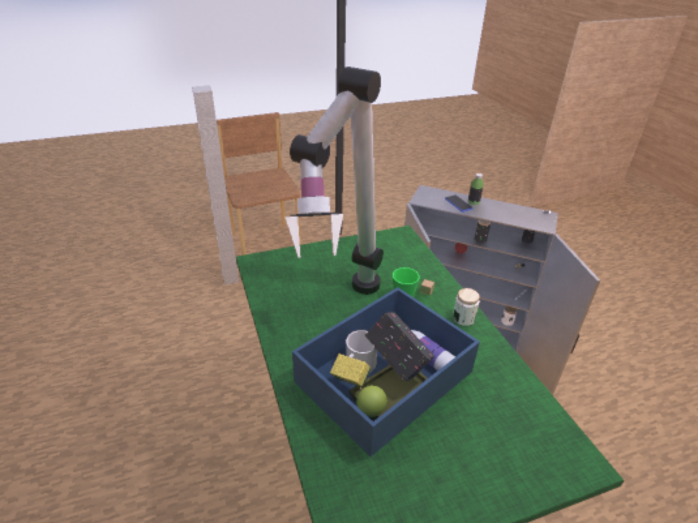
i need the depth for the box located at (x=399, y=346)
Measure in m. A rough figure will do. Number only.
1.3
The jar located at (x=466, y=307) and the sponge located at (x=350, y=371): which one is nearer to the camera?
sponge
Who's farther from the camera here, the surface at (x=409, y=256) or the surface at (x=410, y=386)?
surface at (x=409, y=256)
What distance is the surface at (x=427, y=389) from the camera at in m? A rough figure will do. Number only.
1.2
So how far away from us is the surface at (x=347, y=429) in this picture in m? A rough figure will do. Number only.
1.2
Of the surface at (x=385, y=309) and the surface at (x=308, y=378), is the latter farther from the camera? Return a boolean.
False
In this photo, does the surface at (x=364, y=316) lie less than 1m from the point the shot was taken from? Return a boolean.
False
